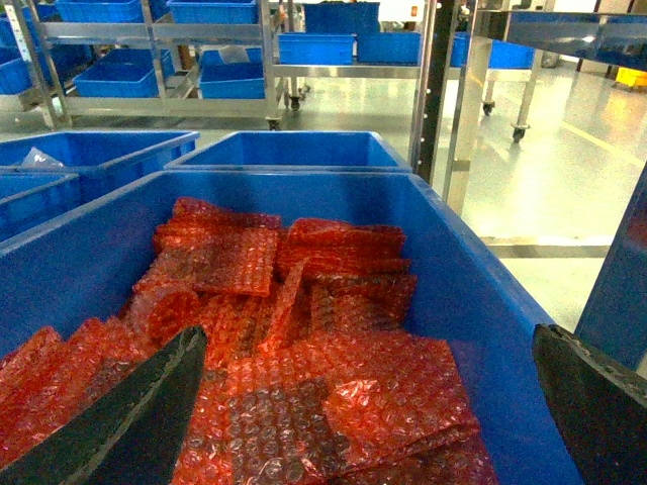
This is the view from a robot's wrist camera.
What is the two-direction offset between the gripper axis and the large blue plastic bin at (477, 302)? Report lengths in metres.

The alignment correction needed for the large blue plastic bin at (477, 302) in the gripper's frame is 0.085 m to the right and 0.090 m down.

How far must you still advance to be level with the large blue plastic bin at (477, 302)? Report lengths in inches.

Around 5.4 in forward.

